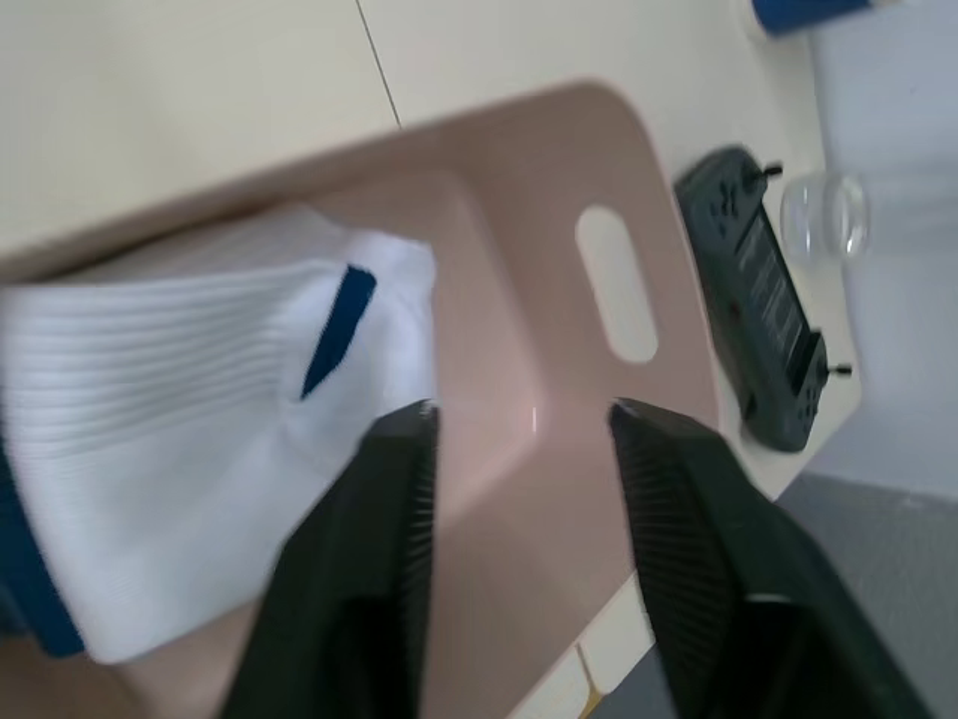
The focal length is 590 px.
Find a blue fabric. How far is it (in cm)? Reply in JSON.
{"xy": [357, 285], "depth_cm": 15.3}
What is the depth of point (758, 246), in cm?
36.7
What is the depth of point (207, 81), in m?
0.200
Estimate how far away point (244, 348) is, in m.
0.140
